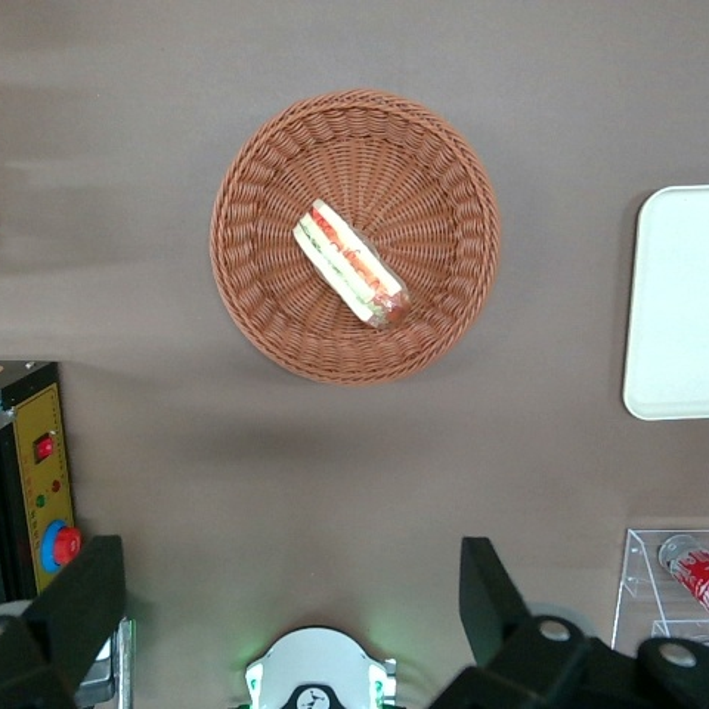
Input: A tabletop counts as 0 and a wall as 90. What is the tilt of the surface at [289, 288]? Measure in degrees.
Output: 1°
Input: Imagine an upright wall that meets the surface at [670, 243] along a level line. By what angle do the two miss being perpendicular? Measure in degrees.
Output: 1°
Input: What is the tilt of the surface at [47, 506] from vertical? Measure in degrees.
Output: 1°
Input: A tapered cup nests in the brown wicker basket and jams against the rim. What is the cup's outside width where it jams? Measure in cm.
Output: 27.6 cm
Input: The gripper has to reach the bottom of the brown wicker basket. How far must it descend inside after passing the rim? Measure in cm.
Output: 4.3 cm
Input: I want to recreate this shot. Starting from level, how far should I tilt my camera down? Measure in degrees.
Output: 76°
